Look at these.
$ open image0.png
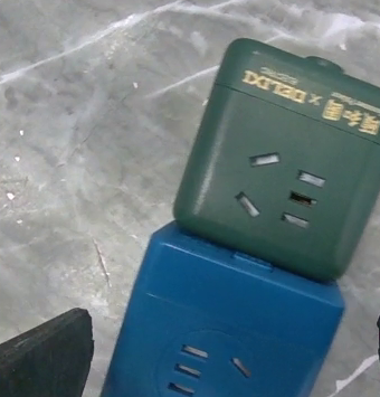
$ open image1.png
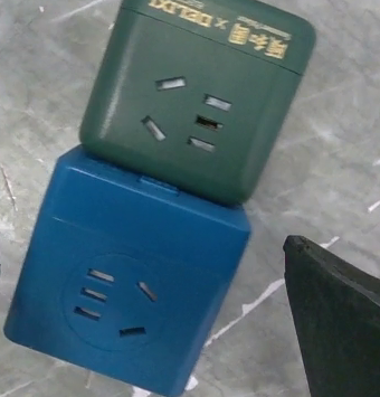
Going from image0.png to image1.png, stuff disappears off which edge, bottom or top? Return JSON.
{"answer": "top"}
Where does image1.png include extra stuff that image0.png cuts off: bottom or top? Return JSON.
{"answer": "bottom"}
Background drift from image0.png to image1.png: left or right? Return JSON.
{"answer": "left"}
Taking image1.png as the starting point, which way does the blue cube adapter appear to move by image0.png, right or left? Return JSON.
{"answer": "right"}
